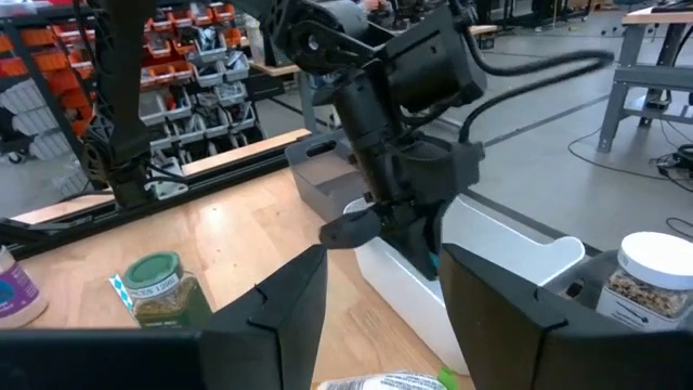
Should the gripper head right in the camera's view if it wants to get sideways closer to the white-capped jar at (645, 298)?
Yes
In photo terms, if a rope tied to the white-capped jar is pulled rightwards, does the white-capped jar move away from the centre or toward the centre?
Away from the centre
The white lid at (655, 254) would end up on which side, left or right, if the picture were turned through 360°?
Right
